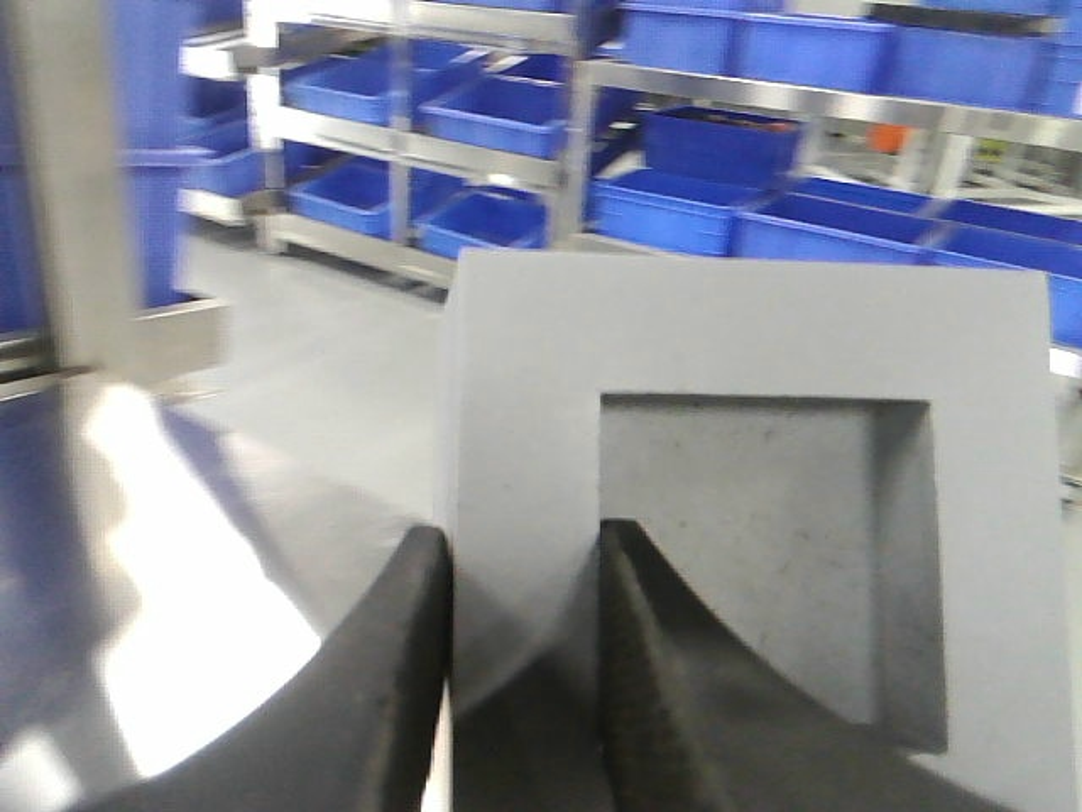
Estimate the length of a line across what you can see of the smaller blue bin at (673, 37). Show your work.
Physical size ≈ 31.8 cm
Edges: (624, 32), (734, 44)
Size in the image = √((734 - 624)² + (44 - 32)²) = 111 px
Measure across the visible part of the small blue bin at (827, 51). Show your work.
Physical size ≈ 37.9 cm
Edges: (737, 40), (884, 59)
Size in the image = √((884 - 737)² + (59 - 40)²) = 148 px
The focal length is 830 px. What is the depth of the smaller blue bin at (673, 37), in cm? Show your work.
Distance from the camera = focal length · physical size / size in the image = 830 · 31.8 / 111 = 237.8 cm
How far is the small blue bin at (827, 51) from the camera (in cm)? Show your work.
Distance from the camera = focal length · physical size / size in the image = 830 · 37.9 / 148 = 212.5 cm
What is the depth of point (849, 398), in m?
0.116
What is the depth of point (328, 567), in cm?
49.2
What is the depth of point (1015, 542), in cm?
11.5
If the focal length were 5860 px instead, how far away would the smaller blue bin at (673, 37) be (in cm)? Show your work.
Distance from the camera = focal length · physical size / size in the image = 5860 · 31.8 / 111 = 1678.8 cm
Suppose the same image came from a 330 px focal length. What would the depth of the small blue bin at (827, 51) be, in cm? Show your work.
Distance from the camera = focal length · physical size / size in the image = 330 · 37.9 / 148 = 84.5 cm
